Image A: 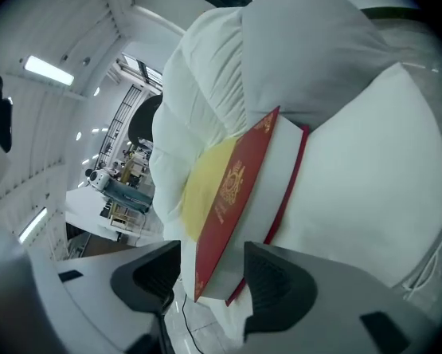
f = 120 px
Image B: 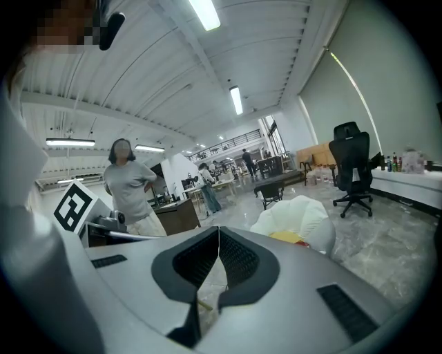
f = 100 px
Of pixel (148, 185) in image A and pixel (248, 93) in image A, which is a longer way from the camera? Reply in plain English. Pixel (148, 185) in image A, it's more distant.
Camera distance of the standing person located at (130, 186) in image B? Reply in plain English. It's roughly 871 millimeters from the lens.
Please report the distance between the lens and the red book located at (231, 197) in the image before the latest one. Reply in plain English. About 167 millimeters.
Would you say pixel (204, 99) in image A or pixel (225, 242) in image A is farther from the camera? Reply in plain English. The farther one is pixel (204, 99) in image A.
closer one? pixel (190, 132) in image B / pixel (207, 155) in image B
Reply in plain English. Should be pixel (190, 132) in image B.
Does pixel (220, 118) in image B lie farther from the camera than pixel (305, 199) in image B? Yep
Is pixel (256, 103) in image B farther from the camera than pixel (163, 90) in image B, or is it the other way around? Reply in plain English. Looks like pixel (256, 103) in image B.
